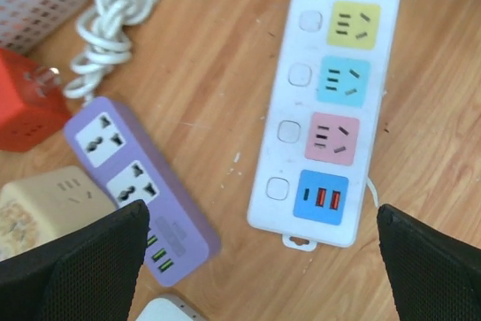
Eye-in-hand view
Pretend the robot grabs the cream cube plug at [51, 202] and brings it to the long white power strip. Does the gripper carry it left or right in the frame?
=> right
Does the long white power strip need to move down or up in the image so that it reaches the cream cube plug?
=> down
